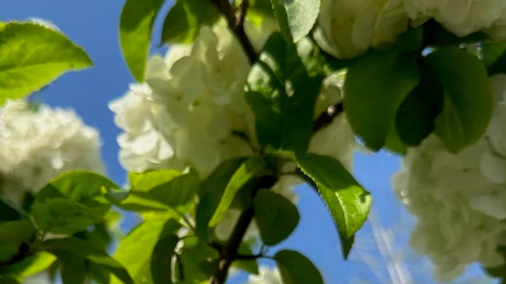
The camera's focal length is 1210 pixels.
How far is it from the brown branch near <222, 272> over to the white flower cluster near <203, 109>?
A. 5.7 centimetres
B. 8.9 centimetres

B

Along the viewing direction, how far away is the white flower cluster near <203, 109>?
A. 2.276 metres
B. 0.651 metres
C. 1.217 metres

B

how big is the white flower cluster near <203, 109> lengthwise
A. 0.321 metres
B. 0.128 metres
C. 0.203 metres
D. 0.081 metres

B

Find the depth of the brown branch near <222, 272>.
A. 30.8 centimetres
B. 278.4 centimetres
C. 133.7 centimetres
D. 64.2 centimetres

D

